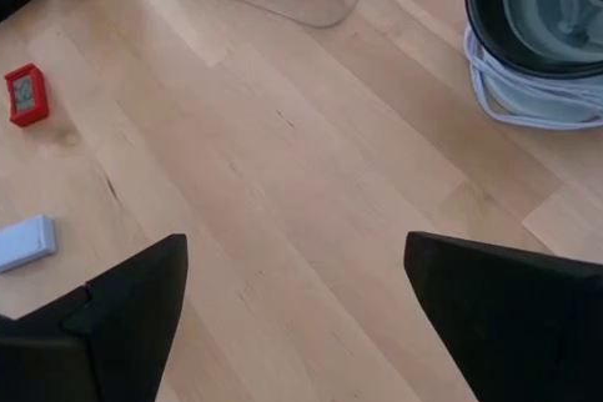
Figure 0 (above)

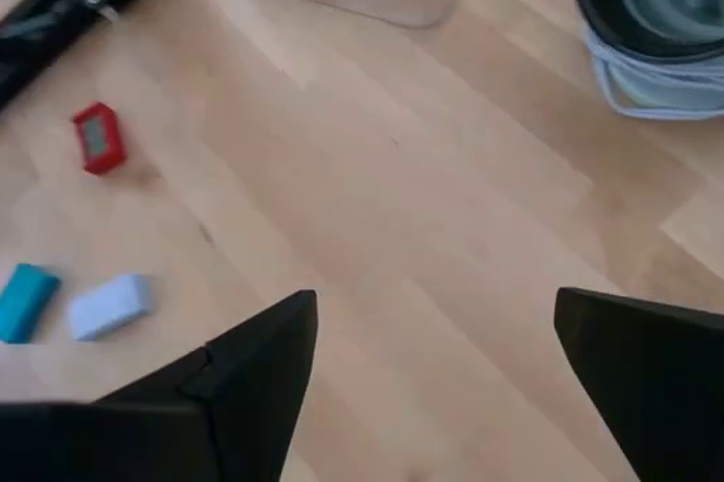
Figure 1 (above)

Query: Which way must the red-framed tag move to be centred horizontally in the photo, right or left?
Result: Right.
